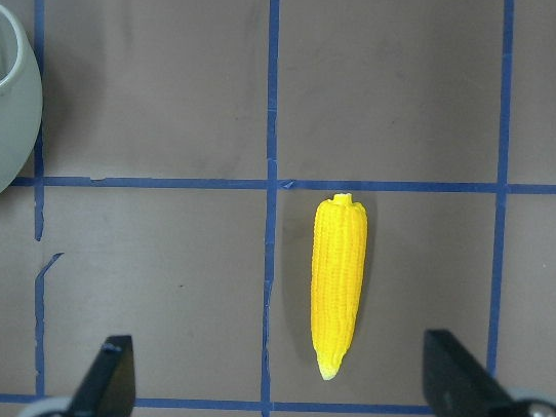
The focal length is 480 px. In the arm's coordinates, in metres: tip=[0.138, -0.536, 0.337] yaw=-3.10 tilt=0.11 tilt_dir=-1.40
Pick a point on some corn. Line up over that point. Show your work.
Corn: at (342, 221)
Where the gripper would land: (259, 229)
Gap right in the image ≈ 0.078 m
Gap up in the image ≈ 0.011 m
Image right, in the arm's axes = (cos(yaw), sin(yaw)) = (cos(-3.10), sin(-3.10)) = (-0.999, -0.042)
Image up, in the arm's axes = (-sin(yaw), cos(yaw)) = (0.042, -0.999)
Move = gap right × image right + gap up × image up = 0.078 × (-0.999, -0.042) + 0.011 × (0.042, -0.999) = (-0.077, -0.014) m
Target = tip + move = (0.138, -0.536) + (-0.077, -0.014) = (0.061, -0.550) m
Distance to move = √((-0.077)² + (-0.014)²) = 0.078 m
Already lined up (within 0.02 m)? 0.078 ≥ 0.02, so no
